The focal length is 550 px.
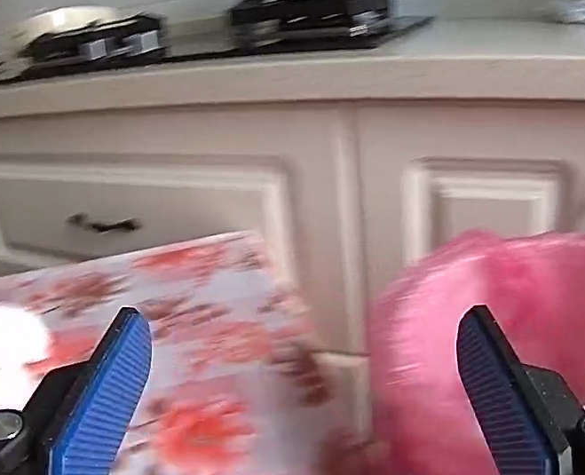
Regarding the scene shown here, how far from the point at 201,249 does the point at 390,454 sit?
378 mm

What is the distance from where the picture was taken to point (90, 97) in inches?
25.31

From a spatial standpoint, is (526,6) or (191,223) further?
(526,6)

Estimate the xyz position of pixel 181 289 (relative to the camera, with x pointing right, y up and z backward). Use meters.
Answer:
(-0.113, -0.054, -0.550)

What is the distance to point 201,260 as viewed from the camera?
0.60 metres

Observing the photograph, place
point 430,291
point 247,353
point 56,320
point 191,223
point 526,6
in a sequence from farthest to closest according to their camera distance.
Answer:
1. point 526,6
2. point 191,223
3. point 56,320
4. point 247,353
5. point 430,291

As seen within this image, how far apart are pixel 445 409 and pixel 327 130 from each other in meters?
0.37

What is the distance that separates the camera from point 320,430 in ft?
1.16

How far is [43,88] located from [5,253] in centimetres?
39.0

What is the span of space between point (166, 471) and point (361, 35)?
581mm

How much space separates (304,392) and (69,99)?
0.50 metres

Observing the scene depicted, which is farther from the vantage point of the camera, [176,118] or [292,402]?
[176,118]

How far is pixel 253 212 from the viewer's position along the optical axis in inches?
25.72

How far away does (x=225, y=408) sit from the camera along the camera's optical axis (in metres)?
0.38

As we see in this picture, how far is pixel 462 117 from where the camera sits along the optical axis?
0.50m

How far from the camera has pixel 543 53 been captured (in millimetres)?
438

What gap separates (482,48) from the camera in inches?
19.91

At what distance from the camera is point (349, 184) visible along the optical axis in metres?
0.59

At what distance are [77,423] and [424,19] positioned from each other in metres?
0.92

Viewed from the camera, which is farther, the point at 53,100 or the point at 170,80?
the point at 53,100

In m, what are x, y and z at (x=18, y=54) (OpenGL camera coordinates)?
(-0.618, 0.394, -1.066)

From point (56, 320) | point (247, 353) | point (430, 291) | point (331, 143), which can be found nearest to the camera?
point (430, 291)

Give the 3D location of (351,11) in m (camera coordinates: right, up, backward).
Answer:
(0.080, 0.304, -0.694)
